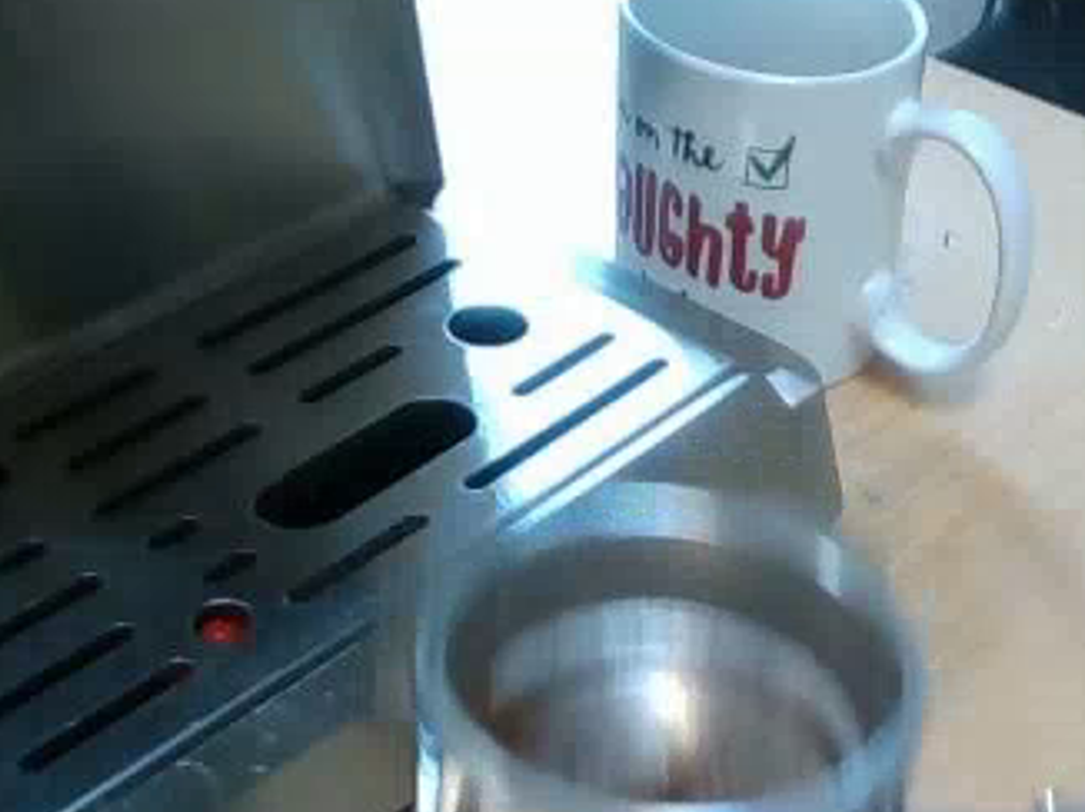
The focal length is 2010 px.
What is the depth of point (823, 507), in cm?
48.7
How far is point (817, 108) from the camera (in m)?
0.504
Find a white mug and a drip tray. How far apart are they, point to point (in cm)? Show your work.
White mug: at (773, 118), depth ≈ 50.4 cm
Drip tray: at (71, 647), depth ≈ 37.5 cm
Gap in the image plane ≈ 18.3 cm
Depth gap = 50.4 − 37.5 = 12.9 cm
Straight-line distance = √(gap in the image plane² + depth gap²) = √(18.3² + 12.9²) = 22.4 cm
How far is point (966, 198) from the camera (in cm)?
66.0
